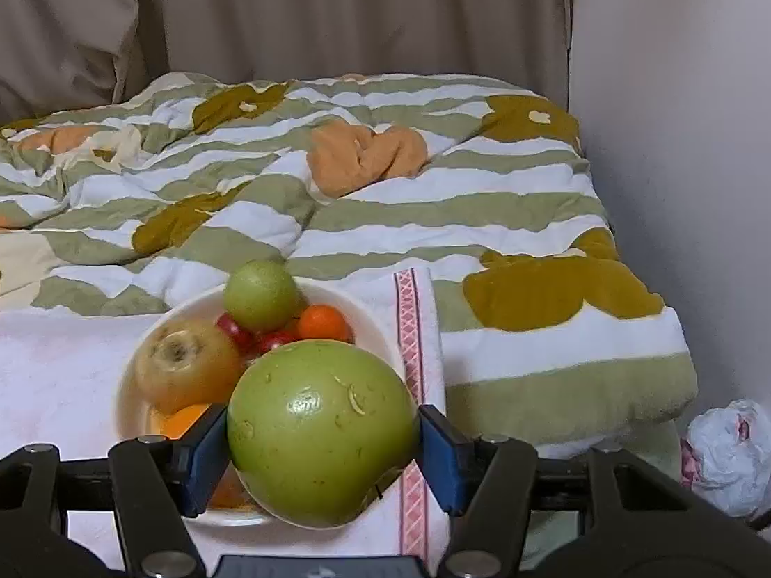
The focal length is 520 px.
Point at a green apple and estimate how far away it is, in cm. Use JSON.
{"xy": [323, 431], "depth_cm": 11.1}
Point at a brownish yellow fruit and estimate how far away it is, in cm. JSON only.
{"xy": [187, 365], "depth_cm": 31.7}
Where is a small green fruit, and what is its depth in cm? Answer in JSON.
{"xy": [260, 293], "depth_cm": 35.8}
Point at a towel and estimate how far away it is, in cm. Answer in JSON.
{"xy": [48, 379], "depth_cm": 40.0}
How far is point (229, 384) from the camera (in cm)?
33.2
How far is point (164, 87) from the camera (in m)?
1.266
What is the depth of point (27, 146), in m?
1.063
